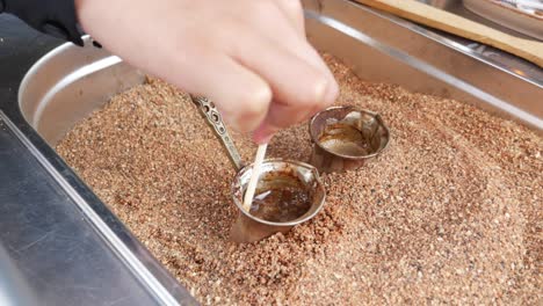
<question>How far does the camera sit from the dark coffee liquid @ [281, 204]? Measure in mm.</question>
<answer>544 mm</answer>
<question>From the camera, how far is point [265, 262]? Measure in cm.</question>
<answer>50.9 cm</answer>
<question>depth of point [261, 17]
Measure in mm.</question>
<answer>382 mm</answer>
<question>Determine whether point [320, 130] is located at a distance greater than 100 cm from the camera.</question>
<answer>no</answer>
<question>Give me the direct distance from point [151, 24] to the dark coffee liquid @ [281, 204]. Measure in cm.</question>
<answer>20.4 cm</answer>
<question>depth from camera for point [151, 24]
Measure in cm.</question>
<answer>38.1 cm</answer>
